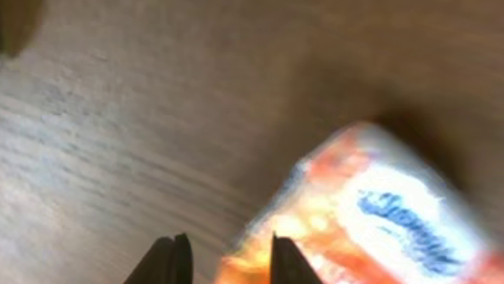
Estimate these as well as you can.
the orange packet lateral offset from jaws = 5.2 centimetres right
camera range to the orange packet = 11.8 centimetres
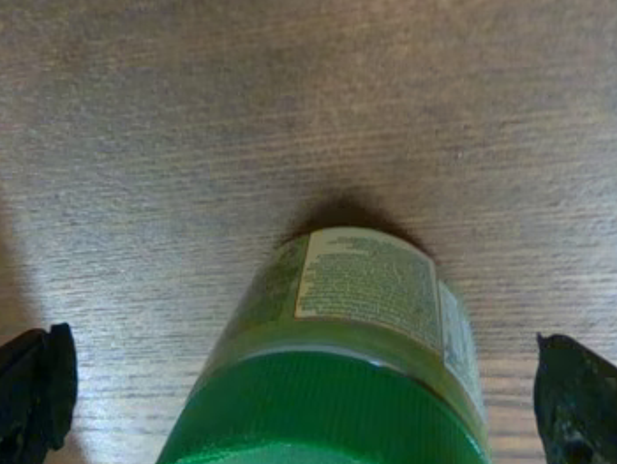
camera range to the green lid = 9.4 centimetres
